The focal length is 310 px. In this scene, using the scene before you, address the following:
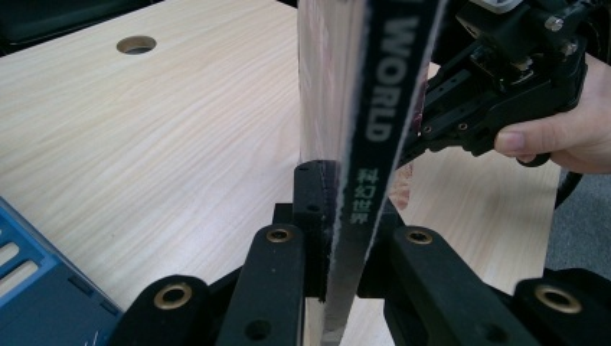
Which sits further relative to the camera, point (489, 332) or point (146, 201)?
point (146, 201)

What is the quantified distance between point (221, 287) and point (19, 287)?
11.5 cm

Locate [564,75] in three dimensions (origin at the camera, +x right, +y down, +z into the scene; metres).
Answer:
(0.146, -0.055, 0.175)

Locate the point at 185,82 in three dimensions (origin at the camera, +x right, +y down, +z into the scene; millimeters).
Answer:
(-143, -107, 370)

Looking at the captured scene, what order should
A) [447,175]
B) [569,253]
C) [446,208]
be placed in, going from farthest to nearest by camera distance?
1. [569,253]
2. [447,175]
3. [446,208]

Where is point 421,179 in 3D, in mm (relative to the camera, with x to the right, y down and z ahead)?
(114, 6, 306)

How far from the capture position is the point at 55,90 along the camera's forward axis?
0.345 m

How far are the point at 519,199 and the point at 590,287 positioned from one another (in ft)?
0.354

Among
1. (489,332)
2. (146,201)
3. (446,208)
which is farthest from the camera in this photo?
(446,208)

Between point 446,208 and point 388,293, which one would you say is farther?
point 446,208

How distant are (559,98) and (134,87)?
393 millimetres

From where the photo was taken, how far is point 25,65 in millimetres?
368

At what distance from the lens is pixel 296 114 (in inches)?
13.83

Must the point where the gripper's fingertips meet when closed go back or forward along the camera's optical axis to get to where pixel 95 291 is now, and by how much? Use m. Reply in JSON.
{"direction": "forward", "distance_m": 0.048}

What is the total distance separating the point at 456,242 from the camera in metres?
0.264

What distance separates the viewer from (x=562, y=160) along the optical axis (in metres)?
0.259

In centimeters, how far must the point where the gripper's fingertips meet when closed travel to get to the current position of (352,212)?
6.0

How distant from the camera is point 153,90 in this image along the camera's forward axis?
0.358 m

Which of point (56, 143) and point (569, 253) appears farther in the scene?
point (569, 253)

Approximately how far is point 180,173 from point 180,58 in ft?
0.644

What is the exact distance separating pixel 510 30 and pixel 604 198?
4.401 ft

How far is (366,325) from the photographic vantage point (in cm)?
21.5

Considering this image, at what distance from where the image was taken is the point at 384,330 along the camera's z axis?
21.4cm

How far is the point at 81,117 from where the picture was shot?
0.321m

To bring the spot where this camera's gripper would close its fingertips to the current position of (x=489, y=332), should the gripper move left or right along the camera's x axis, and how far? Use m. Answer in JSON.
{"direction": "right", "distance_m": 0.020}

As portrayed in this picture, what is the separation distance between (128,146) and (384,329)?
0.275 meters

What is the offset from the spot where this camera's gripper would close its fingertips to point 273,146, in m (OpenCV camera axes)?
(-0.042, -0.035, 0.203)
